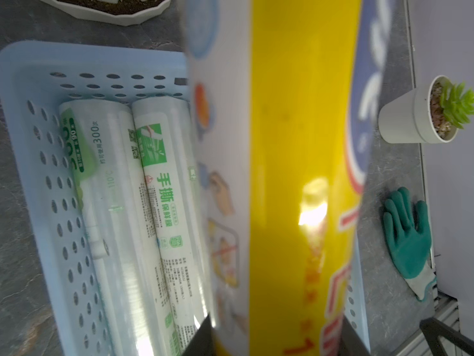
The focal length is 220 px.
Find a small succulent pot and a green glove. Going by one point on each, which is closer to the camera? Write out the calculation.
Small succulent pot: pixel (409, 116), depth ≈ 32.3 cm
Green glove: pixel (409, 238), depth ≈ 38.9 cm
Compare the depths: 32.3 < 38.9
Closer: small succulent pot
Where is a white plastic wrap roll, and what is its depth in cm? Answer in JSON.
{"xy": [96, 122], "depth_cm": 16.4}
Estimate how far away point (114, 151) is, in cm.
17.0
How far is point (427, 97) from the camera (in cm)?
29.5
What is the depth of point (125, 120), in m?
0.176
